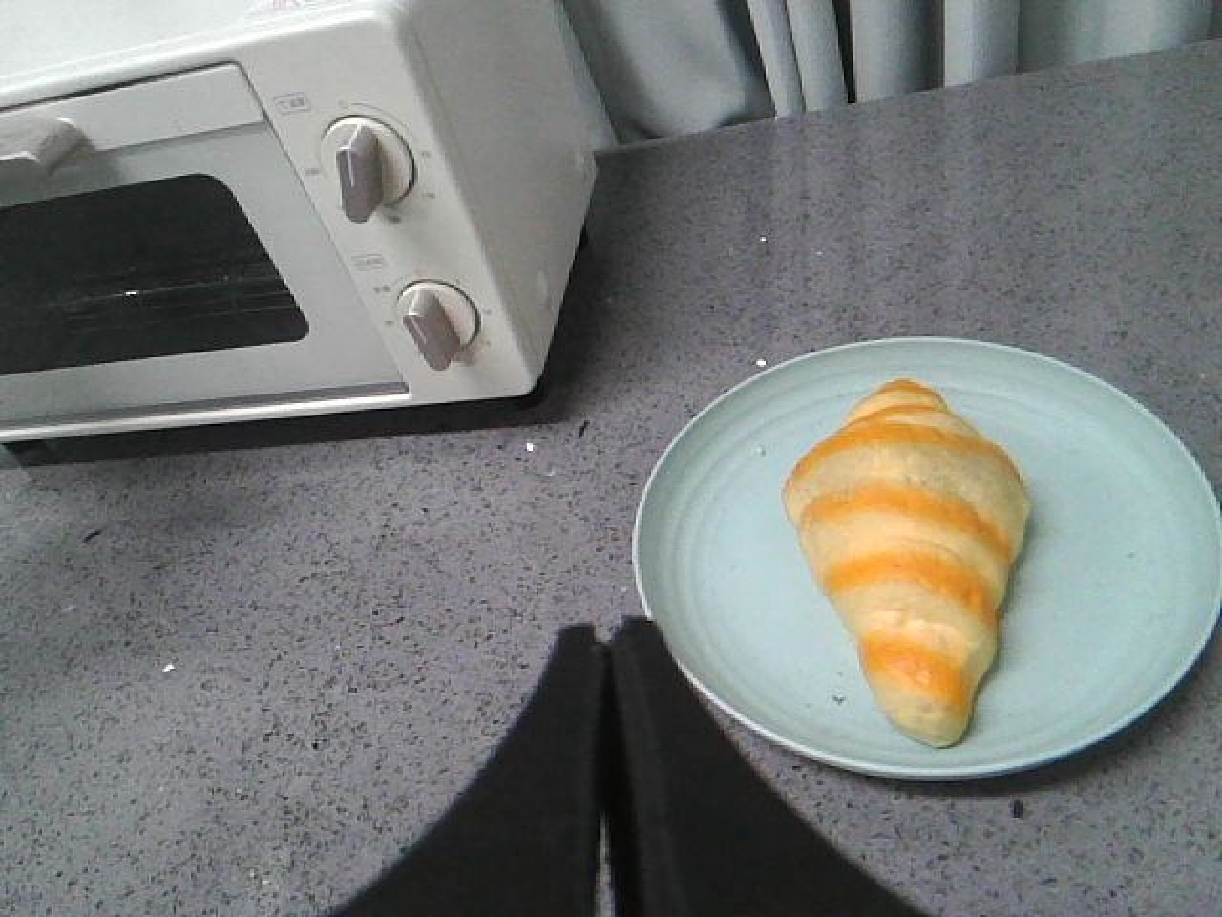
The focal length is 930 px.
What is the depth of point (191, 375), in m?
0.470
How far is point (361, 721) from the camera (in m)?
0.361
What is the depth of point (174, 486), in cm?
49.6
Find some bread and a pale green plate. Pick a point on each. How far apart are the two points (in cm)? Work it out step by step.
Bread: at (915, 543), depth ~ 30.8 cm
Pale green plate: at (736, 572), depth ~ 36.6 cm
Offset across the image ~ 5.5 cm
Depth offset = 36.6 - 30.8 = 5.8 cm
Distance = sqrt(offset across the image**2 + depth offset**2) = sqrt(5.5**2 + 5.8**2) = 8.0 cm
